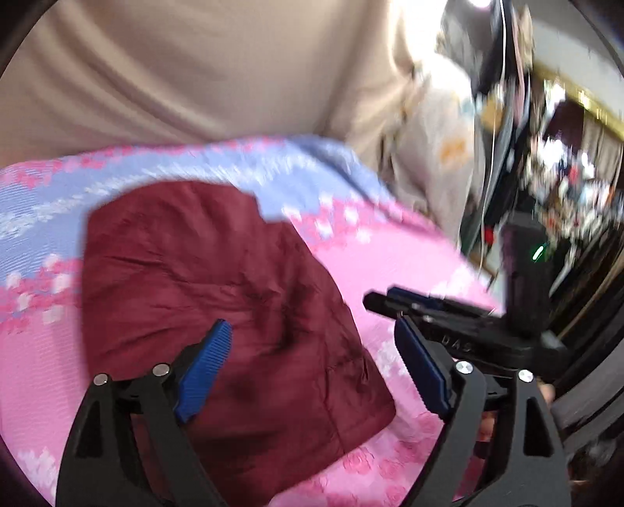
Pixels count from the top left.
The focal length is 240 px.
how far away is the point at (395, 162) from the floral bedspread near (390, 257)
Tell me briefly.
About 0.384 m.
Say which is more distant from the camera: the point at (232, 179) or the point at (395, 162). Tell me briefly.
I'd go with the point at (395, 162).
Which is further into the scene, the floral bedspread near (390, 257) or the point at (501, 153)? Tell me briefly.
the point at (501, 153)
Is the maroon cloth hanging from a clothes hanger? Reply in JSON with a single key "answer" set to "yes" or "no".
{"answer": "no"}
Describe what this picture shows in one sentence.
A dark red piece of fabric lies on a pink and blue flowered bedspread in front of black gripper jaws with blue pads, with a second black device nearby and hanging clothes and clutter at the right.
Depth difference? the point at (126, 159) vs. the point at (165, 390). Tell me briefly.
The point at (126, 159) is farther by 0.330 m.
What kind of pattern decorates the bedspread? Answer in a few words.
Pink and white flowers
